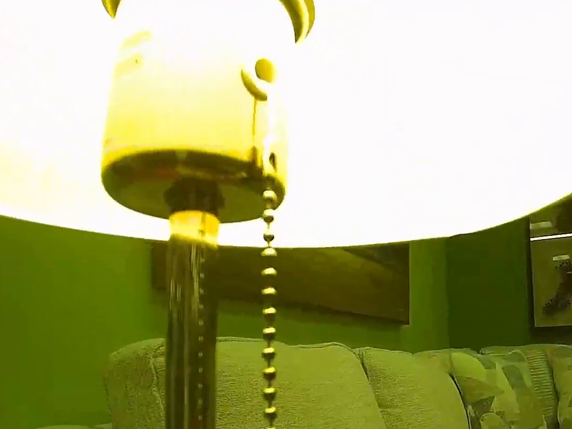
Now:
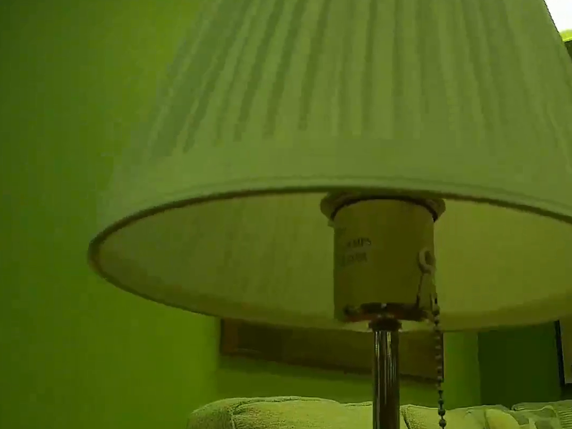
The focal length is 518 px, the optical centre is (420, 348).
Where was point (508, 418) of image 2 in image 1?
[474, 362]
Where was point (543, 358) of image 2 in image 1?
[513, 301]
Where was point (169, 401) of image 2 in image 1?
[92, 342]
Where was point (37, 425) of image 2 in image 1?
out of view
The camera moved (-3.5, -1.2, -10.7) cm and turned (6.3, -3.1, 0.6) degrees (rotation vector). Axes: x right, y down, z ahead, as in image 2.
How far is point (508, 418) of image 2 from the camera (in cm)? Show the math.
Same point in image 1: (474, 362)
Lens distortion: small
Corrected for the turn = (474, 362) rotated by (-6.3, 3.1, -0.6) degrees = (504, 419)
Disparity in x = 504 − 508 = -4 px, too small to triangulate
Depth by eye ≈ 195.3 cm
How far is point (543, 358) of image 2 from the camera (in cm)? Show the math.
Same point in image 1: (513, 301)
Lens distortion: small
Corrected for the turn = (513, 301) rotated by (-6.3, 3.1, -0.6) degrees = (542, 357)
Disparity in x = 542 − 543 = -1 px, too small to triangulate
Depth by eye ≈ 299.0 cm
